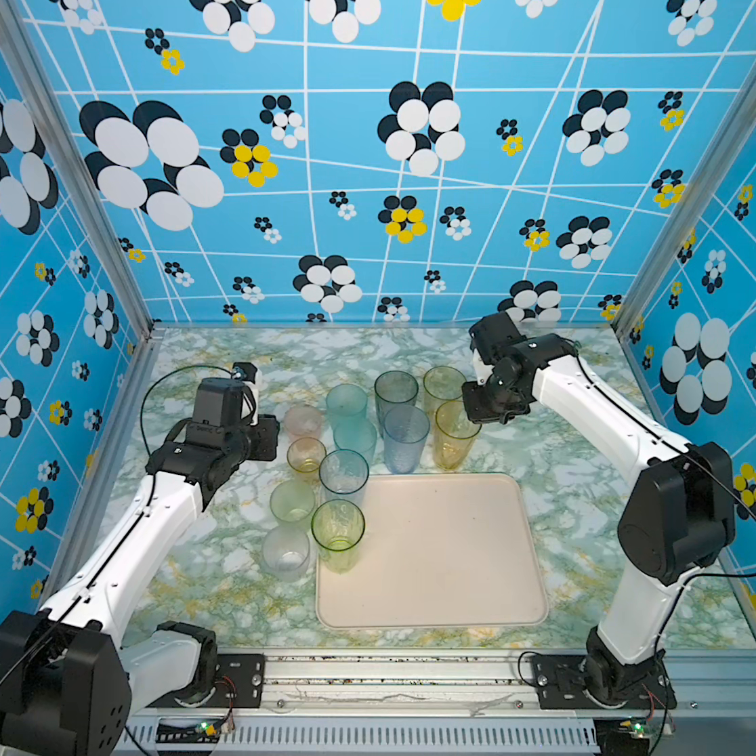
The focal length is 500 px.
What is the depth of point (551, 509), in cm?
93.0
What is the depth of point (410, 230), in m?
1.071
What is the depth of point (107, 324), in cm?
112.1
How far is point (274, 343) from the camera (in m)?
1.197
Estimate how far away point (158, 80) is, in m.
0.831
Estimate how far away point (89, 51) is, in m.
0.804
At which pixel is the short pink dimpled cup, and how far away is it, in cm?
(301, 421), 101.4 cm
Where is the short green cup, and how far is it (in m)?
(292, 500), 0.935 m
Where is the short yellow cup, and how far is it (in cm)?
(305, 455), 97.3 cm
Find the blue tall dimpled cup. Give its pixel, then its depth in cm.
(404, 425), 94.5 cm
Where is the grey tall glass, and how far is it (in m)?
(396, 388), 0.964 m
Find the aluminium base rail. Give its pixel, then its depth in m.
(431, 704), 0.742 m
